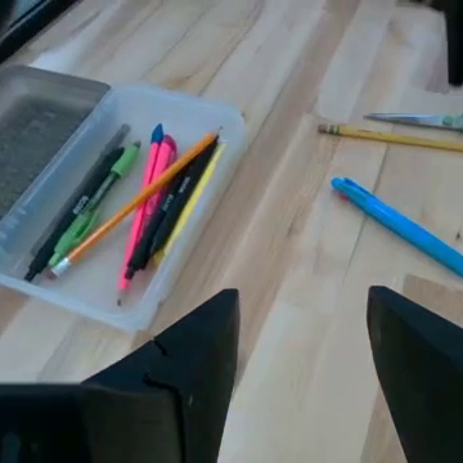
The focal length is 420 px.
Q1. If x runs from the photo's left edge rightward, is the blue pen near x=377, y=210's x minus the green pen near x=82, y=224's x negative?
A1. no

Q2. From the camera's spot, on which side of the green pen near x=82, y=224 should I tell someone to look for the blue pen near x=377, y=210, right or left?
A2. right

